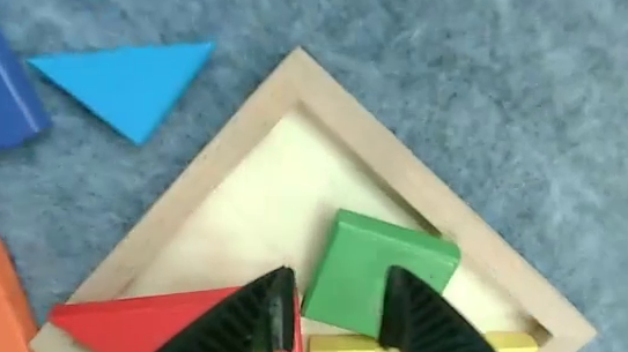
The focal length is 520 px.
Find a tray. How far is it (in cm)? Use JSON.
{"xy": [297, 65], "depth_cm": 13.2}
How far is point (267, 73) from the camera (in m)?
0.141
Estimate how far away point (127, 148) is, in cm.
14.8
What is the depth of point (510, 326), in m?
0.160
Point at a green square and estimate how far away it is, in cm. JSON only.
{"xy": [371, 268], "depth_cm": 14.5}
